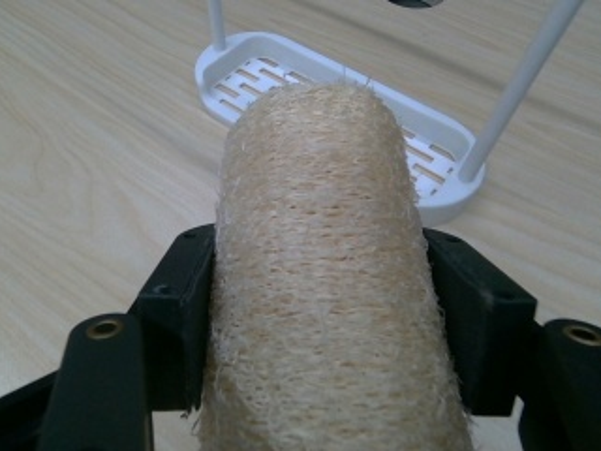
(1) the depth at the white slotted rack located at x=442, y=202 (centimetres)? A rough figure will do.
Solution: 18 cm
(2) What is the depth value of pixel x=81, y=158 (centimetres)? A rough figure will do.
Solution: 21 cm
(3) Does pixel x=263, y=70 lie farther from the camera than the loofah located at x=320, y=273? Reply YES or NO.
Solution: YES
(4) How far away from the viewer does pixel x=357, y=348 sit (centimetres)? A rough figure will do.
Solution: 6 cm
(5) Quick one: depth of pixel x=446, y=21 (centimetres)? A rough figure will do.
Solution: 29 cm
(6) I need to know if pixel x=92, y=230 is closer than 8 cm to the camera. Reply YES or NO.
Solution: NO
